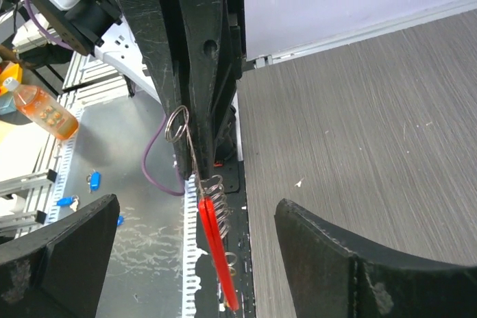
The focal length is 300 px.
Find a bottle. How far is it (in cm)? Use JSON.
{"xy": [36, 104], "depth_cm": 72.4}
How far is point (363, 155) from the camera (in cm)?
52.9
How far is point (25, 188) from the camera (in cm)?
79.2
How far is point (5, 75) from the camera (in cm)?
264.6
